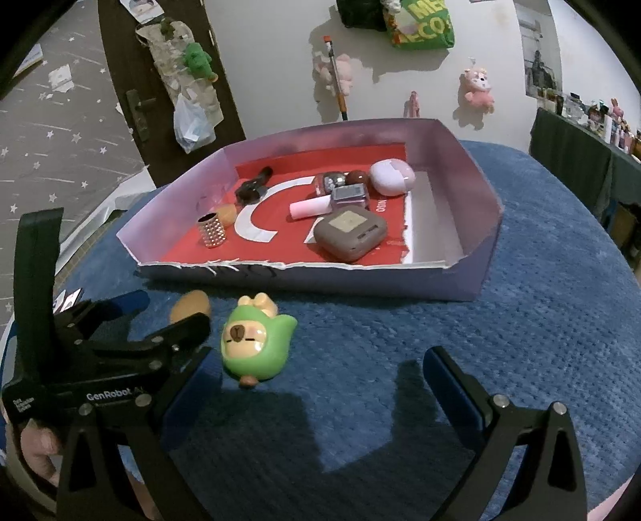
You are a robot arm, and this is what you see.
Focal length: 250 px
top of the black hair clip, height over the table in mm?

20 millimetres

